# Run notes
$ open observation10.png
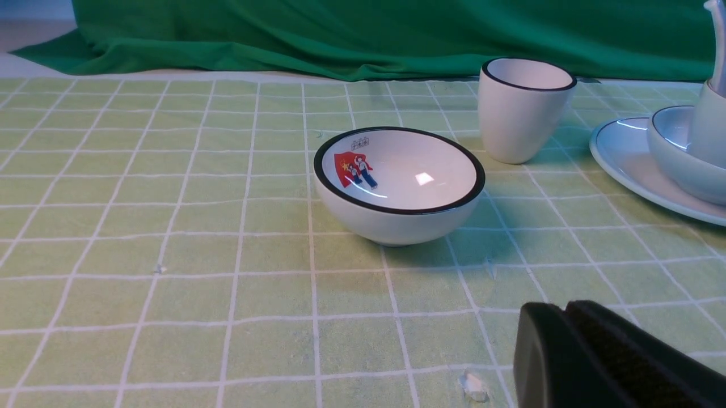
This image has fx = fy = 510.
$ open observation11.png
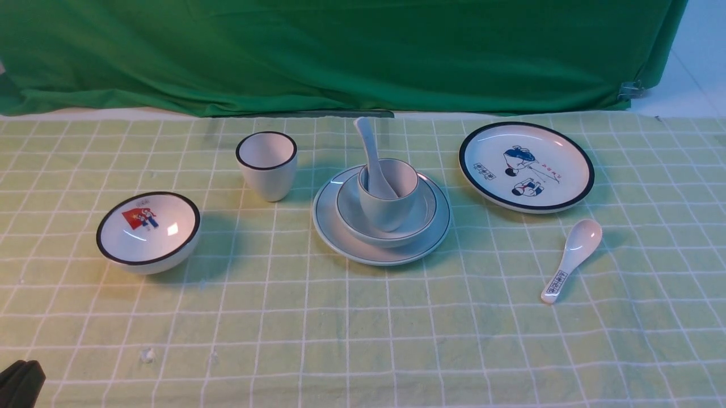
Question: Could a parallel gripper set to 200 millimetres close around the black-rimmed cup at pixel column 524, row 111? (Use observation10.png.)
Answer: Yes.

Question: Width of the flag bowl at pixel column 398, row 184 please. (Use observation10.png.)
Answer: 107 millimetres.

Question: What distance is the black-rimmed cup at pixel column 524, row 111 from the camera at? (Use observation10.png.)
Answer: 418 millimetres.

